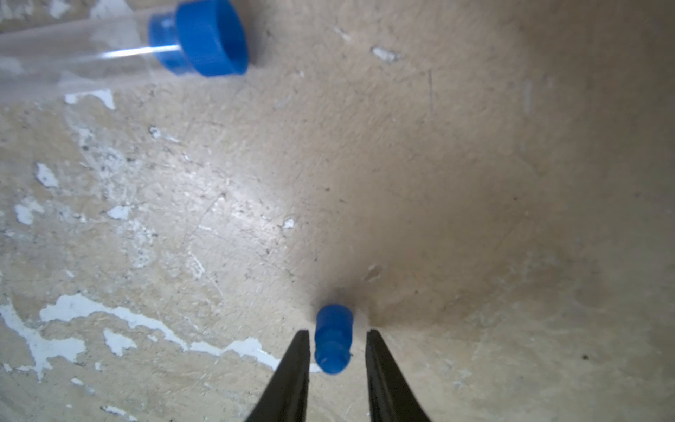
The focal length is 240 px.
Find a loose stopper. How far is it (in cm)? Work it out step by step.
Location: (333, 339)
Endpoints: (314, 338), (352, 340)
Size in the image = sqrt((352 - 314)^2 + (340 - 338)^2) = 38 px
Physical size: about 1.5 cm
Depth = focal length * physical size / size in the image = 240 * 1.5 / 38 = 9.5 cm
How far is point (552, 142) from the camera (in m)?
0.075
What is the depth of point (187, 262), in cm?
9.7
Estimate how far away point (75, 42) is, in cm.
7.0
